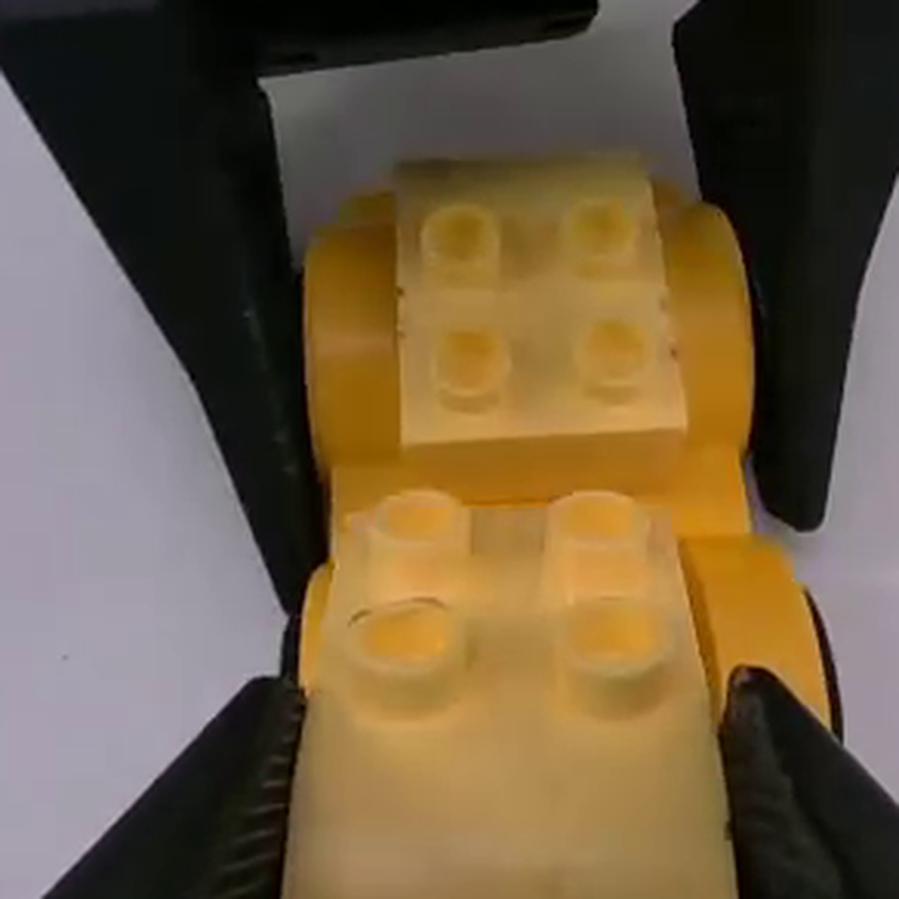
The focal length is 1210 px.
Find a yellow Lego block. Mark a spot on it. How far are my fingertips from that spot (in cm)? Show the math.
Where the fingertips would meet: at (511, 743), depth ≈ 9.5 cm
Yellow Lego block: at (509, 848), depth ≈ 8.3 cm
Ahead = object depth − fingertip depth = 8.3 − 9.5 = -1.2 cm
Right of the fingertips ≈ 0.0 cm
Down from the fingertips ≈ 0.3 cm
Distance = √(ahead² + right² + down²) = √((-1.2)² + 0.0² + 0.3²) = 1.2 cm
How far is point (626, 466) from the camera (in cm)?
13.5
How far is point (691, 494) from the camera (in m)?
0.14
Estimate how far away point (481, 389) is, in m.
0.13
